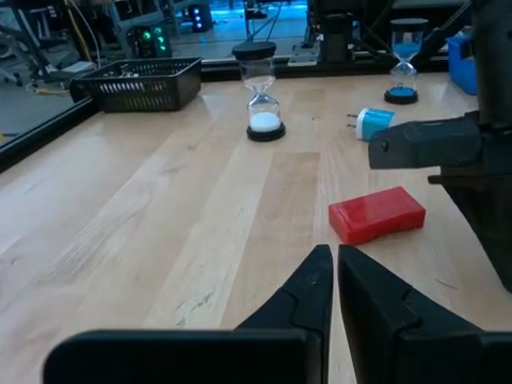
The longest visible dimension of the red block @ (385,212) is 65 mm.
Taking depth into account, the sand timer @ (252,53) and the red block @ (385,212) are 215 mm apart.
Depth-wise, of the red block @ (385,212) and the sand timer @ (252,53), the nearer is the red block.
